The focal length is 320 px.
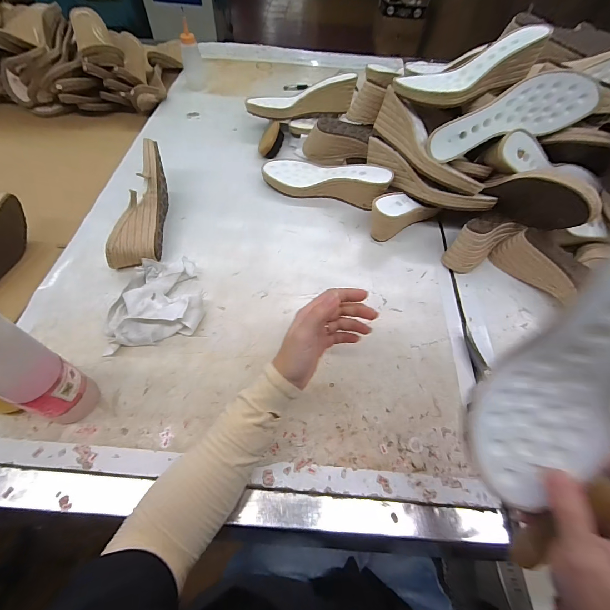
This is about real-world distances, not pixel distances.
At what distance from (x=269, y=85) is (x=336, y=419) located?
89.8 centimetres

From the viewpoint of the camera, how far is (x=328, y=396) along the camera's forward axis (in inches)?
16.15

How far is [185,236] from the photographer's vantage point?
55.3 cm

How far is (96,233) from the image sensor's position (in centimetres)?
54.0

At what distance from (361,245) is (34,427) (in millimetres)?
524

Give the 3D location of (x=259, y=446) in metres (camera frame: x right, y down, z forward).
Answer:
(-0.046, 0.145, 0.322)

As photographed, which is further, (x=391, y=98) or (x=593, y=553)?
(x=391, y=98)

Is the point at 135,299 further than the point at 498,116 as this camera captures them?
No

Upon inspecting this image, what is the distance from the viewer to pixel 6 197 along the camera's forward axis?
20.20 inches

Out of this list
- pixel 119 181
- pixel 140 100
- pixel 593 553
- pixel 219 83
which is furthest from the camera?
pixel 219 83

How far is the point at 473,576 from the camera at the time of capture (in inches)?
23.11

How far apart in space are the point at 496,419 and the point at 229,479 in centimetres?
24.6

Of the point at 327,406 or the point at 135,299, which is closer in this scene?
the point at 327,406

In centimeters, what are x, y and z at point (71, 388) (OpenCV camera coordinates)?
(-25.6, 9.2, 34.4)

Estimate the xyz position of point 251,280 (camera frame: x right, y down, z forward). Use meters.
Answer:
(-0.085, -0.039, 0.508)

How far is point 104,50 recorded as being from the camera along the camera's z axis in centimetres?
70.5

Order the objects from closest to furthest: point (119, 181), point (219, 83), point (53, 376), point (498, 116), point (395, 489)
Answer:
point (53, 376), point (395, 489), point (498, 116), point (119, 181), point (219, 83)

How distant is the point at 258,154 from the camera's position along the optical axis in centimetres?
68.0

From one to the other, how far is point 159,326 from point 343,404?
27.2 cm

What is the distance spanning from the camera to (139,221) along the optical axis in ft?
1.66

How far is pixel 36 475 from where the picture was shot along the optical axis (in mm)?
365

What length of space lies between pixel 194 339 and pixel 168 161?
429 mm

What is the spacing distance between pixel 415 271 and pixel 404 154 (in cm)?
20.5
